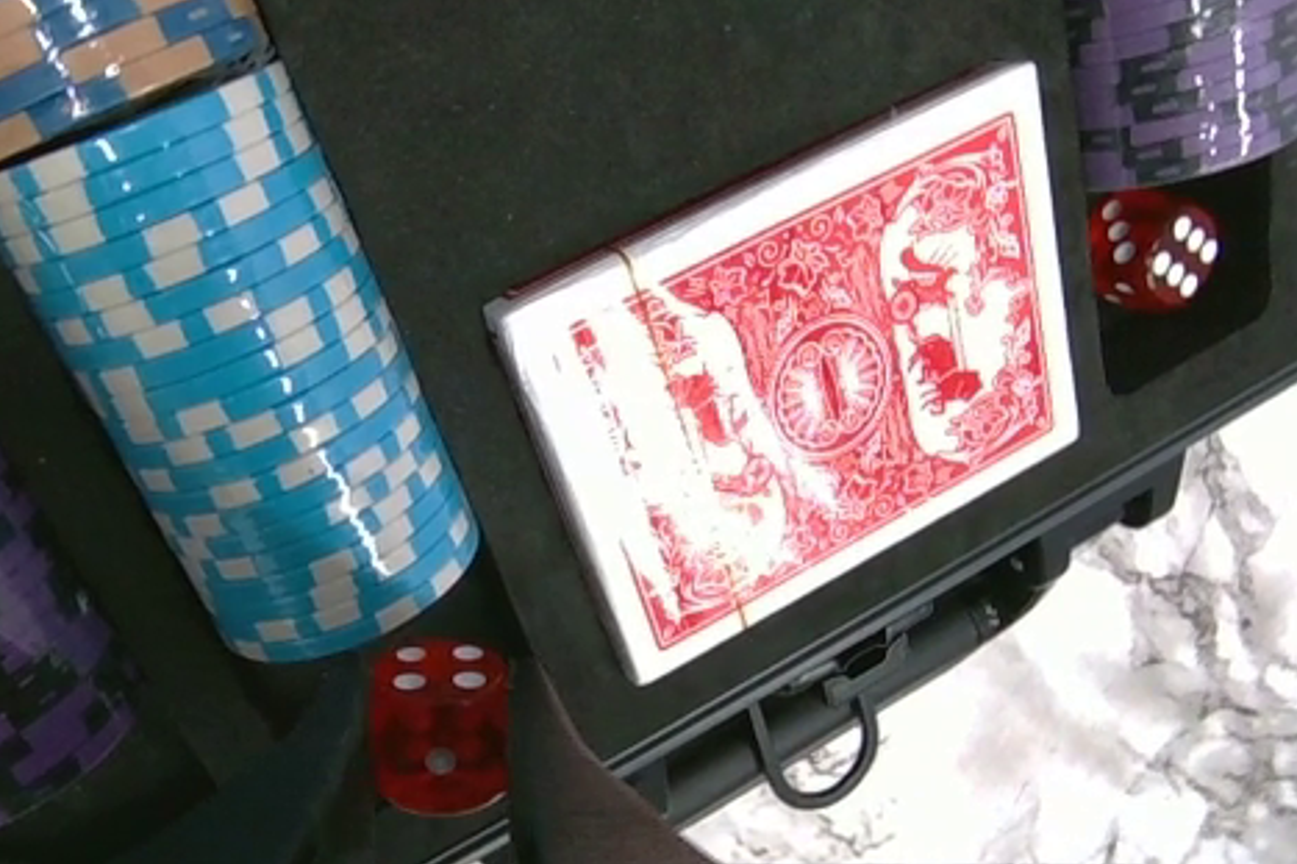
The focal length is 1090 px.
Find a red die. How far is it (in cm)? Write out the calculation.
Pixel: (440, 695)
Edge pixels: (440, 640), (440, 815)
Size in pixels = 815 - 640 = 175 px
Physical size ≈ 2.3 cm
Depth = focal length × physical size / size in pixels = 1090 × 2.3 / 175 = 14.3 cm
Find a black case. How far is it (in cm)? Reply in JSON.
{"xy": [515, 106], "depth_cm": 14.1}
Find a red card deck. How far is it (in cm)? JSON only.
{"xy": [798, 370], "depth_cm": 16.3}
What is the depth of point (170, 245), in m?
0.12
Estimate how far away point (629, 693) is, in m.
0.18
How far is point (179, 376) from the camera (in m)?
0.12
